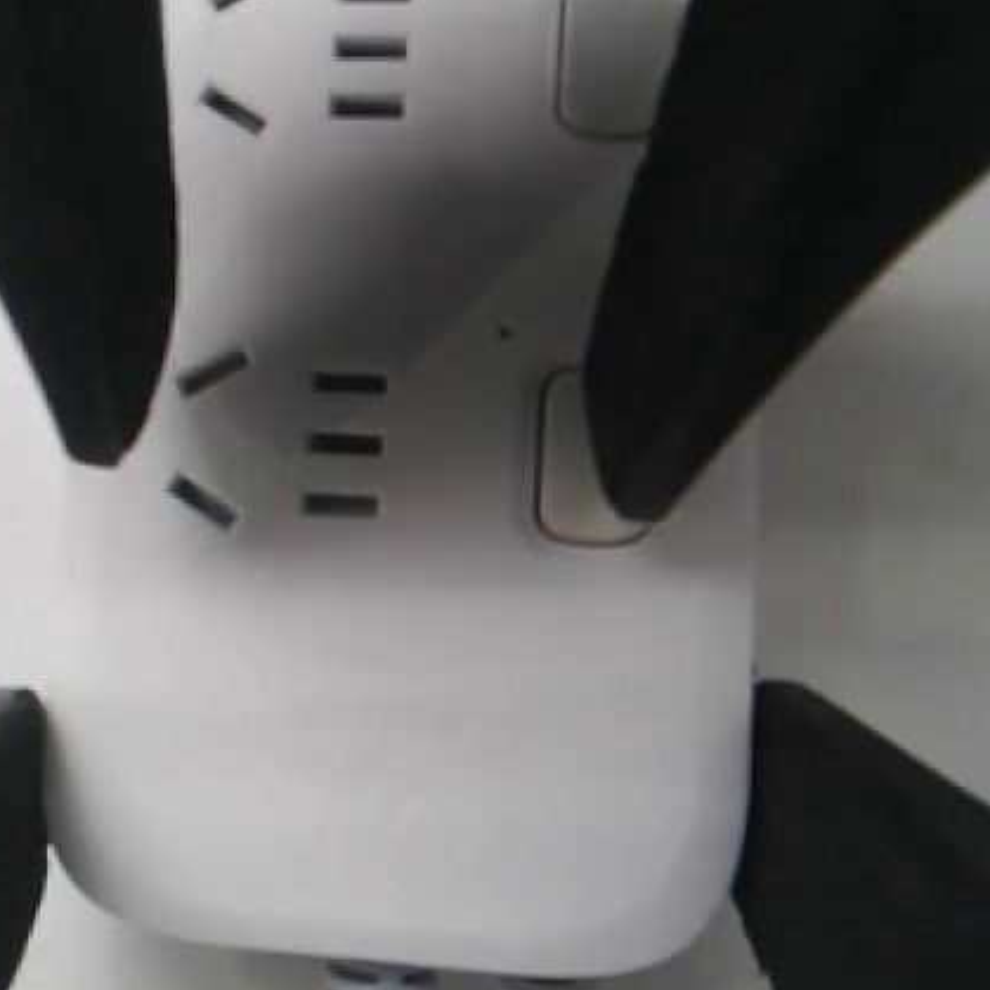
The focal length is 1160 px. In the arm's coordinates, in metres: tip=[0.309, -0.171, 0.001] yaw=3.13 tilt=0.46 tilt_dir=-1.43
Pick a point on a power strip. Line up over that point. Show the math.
Power strip: at (405, 707)
Going straight down, the gripper lands at: (398, 818)
Error right in the picture ~ 0.001 m
Error up in the picture ~ 0.012 m
Picture right, in the arm's axes = (cos(yaw), sin(yaw)) = (cos(3.13), sin(3.13)) = (-1.000, 0.012)
Picture up, in the arm's axes = (-sin(yaw), cos(yaw)) = (-0.012, -1.000)
Move = error right * picture right + error up * picture up = 0.001 * (-1.000, 0.012) + 0.012 * (-0.012, -1.000) = (-0.001, -0.012) m
Target = tip + move = (0.309, -0.171) + (-0.001, -0.012) = (0.308, -0.183) m
Length of the move = sqrt((-0.001)**2 + (-0.012)**2) = 0.012 m
Lined up to begin with (within 0.02 m)? 0.012 < 0.02, so yes
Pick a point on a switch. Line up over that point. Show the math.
Switch: at (572, 513)
Going straight down, the gripper lands at: (398, 818)
Error right in the picture ~ 0.017 m
Error up in the picture ~ 0.030 m
Picture right, in the arm's axes = (cos(yaw), sin(yaw)) = (cos(3.13), sin(3.13)) = (-1.000, 0.012)
Picture up, in the arm's axes = (-sin(yaw), cos(yaw)) = (-0.012, -1.000)
Move = error right * picture right + error up * picture up = 0.017 * (-1.000, 0.012) + 0.030 * (-0.012, -1.000) = (-0.017, -0.030) m
Target = tip + move = (0.309, -0.171) + (-0.017, -0.030) = (0.292, -0.201) m
Length of the move = sqrt((-0.017)**2 + (-0.030)**2) = 0.034 m
Lined up to begin with (within 0.02 m)? 0.034 >= 0.02, so no
